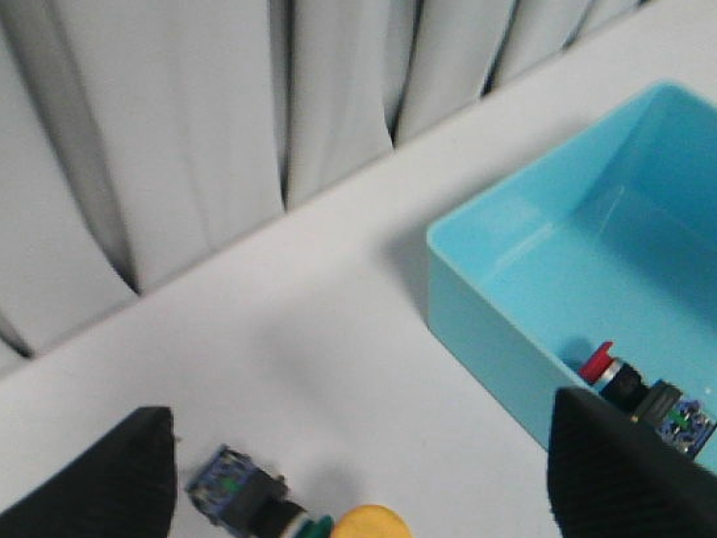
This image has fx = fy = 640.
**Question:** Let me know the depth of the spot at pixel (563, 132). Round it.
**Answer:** roughly 56 cm

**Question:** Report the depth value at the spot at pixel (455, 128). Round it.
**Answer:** roughly 57 cm

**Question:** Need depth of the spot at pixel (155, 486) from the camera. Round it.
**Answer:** roughly 10 cm

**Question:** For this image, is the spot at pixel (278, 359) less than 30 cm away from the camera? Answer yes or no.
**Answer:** no

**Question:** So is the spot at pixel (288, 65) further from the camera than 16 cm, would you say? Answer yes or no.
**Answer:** yes

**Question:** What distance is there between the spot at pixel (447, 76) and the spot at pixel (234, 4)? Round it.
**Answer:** roughly 23 cm

